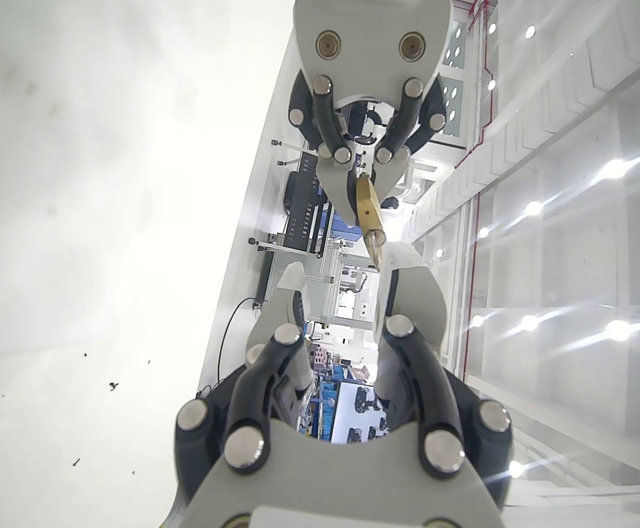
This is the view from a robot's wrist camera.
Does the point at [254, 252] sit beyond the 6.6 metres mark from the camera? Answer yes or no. No
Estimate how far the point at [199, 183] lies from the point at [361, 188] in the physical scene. approx 0.28 metres
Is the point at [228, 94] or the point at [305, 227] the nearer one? Pretty sure it's the point at [228, 94].
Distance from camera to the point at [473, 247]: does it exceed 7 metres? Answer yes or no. No
